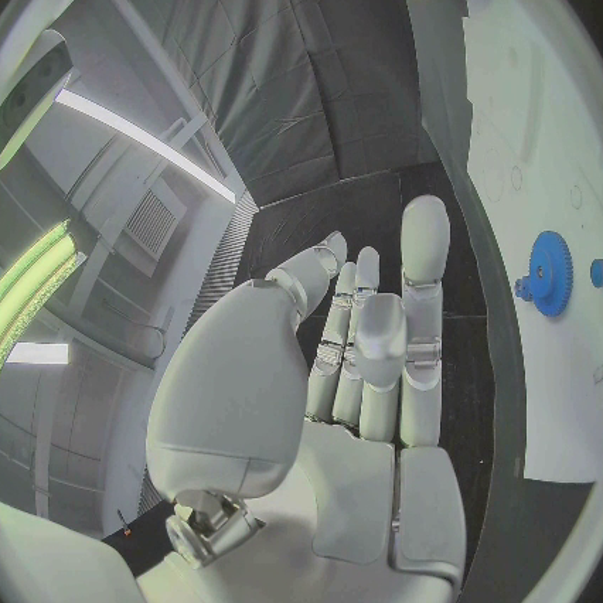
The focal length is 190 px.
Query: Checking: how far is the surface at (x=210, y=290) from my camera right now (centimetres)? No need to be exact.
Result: 125cm
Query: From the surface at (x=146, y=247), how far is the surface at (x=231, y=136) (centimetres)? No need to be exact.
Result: 112cm
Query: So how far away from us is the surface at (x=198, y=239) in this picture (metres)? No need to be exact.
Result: 1.77m
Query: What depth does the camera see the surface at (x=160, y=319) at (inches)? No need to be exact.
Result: 55in
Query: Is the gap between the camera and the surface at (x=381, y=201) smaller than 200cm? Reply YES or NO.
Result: YES
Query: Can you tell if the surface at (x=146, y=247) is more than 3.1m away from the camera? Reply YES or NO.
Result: NO
